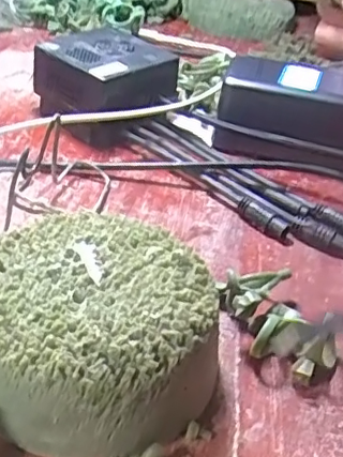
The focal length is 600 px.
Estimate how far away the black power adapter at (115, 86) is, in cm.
42.5
